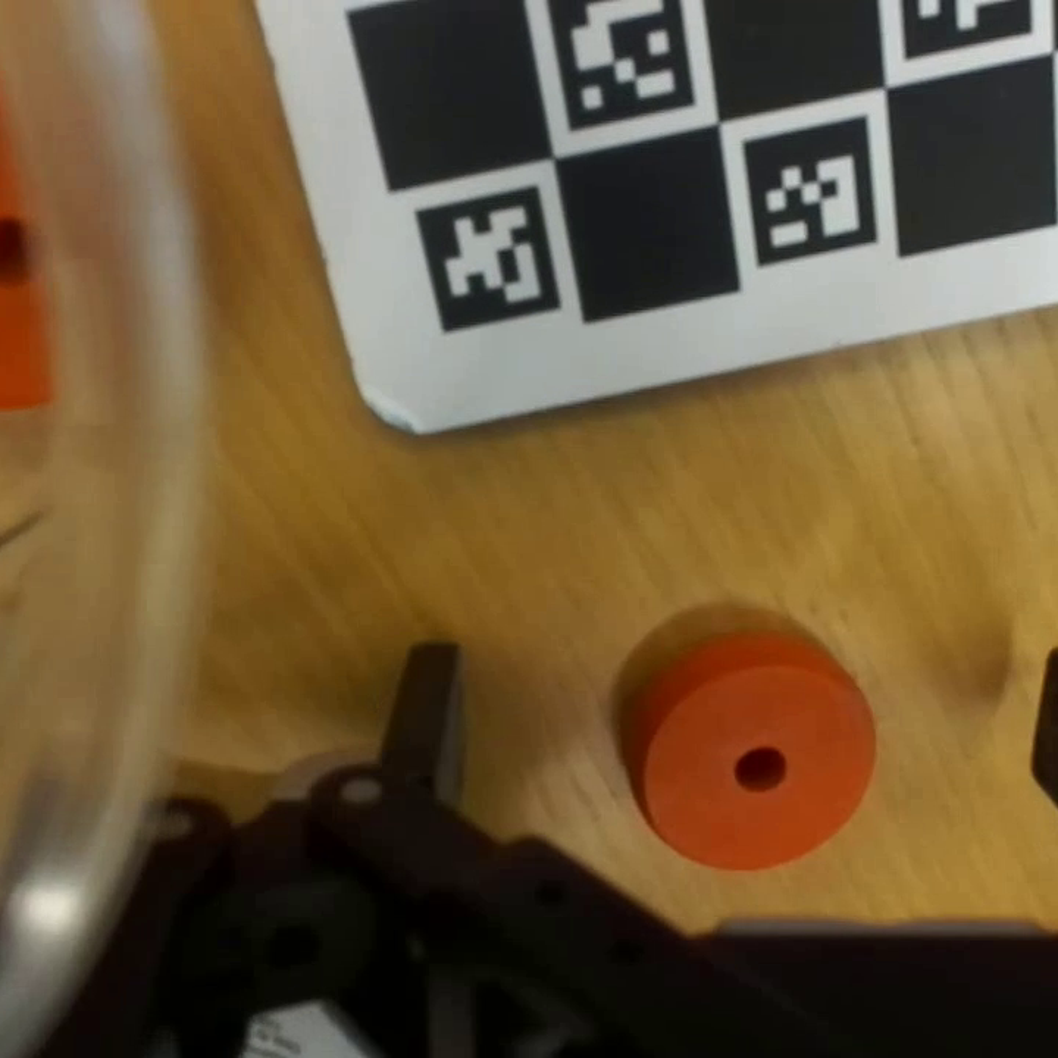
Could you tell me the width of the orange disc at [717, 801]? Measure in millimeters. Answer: Close to 37 mm.
